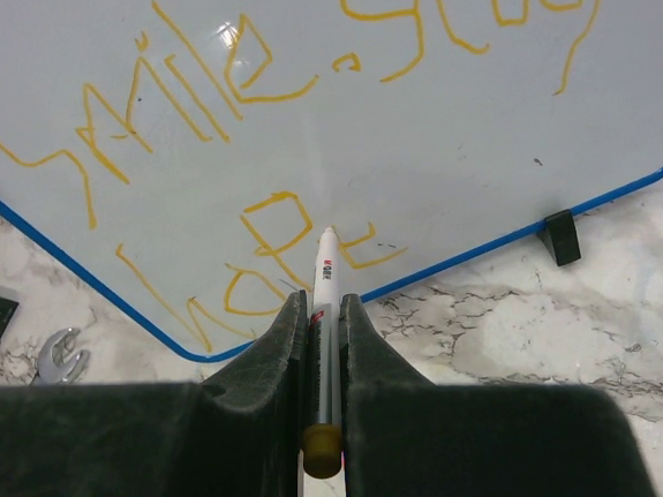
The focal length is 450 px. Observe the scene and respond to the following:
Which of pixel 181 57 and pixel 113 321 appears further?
pixel 113 321

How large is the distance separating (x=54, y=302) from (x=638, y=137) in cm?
43.1

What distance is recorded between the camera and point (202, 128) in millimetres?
187

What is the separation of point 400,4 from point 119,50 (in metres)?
0.10

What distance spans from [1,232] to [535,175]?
492 millimetres

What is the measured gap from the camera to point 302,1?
0.514 ft

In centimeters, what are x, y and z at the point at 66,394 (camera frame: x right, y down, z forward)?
(-2.1, 1.1, 3.6)

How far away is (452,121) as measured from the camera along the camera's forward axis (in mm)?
187

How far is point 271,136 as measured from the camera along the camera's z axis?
19.0 centimetres

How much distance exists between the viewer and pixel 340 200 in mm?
212

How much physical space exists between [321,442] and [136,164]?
155mm

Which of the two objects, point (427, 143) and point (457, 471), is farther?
point (427, 143)

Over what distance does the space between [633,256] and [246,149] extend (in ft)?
0.67

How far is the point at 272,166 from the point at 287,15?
0.204ft

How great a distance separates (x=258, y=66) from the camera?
171 millimetres

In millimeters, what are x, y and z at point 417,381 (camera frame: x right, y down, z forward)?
(16, 24, 82)

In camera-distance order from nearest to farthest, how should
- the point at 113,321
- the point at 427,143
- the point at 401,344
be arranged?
the point at 427,143 < the point at 401,344 < the point at 113,321

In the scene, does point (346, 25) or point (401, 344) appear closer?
point (346, 25)

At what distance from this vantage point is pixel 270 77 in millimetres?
174

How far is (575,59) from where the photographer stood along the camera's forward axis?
174mm

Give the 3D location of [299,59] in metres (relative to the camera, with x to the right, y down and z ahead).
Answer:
(-0.012, -0.071, 0.170)

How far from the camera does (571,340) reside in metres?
0.23

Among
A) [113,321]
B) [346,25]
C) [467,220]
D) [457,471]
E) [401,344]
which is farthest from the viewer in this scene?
[113,321]
